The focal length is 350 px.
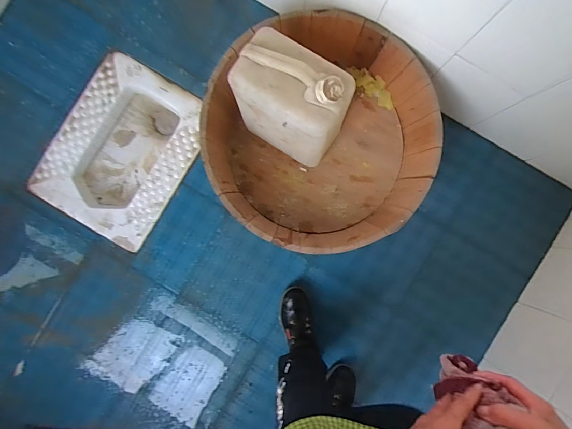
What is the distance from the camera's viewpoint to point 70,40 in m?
1.099

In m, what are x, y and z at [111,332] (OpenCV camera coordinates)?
(-0.533, 0.360, 1.069)

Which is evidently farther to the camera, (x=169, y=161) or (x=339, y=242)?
(x=169, y=161)

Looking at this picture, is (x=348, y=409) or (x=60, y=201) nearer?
(x=348, y=409)

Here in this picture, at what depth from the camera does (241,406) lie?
1.040 m

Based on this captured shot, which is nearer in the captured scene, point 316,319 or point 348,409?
point 348,409

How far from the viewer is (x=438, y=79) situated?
0.919 metres

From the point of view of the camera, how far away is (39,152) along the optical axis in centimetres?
113.9

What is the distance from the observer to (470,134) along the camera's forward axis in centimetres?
104.3

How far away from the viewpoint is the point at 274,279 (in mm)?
1056

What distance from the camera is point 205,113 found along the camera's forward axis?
85.7 centimetres

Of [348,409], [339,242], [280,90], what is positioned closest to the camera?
[280,90]

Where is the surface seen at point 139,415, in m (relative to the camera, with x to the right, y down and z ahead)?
(-0.439, 0.600, 1.044)

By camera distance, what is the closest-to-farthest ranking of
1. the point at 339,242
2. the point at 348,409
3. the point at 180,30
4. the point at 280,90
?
1. the point at 280,90
2. the point at 339,242
3. the point at 348,409
4. the point at 180,30

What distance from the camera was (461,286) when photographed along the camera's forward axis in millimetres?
1037

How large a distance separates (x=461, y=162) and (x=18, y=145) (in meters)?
1.400

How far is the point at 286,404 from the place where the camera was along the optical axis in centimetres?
78.3

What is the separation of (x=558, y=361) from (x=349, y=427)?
586mm

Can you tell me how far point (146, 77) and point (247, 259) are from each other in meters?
0.643

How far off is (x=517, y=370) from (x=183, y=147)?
1106mm

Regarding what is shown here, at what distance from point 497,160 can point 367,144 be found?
395mm

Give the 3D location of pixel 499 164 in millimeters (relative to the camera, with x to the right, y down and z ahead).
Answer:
(633, -148, 1037)

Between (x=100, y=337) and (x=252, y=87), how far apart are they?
89.7 centimetres
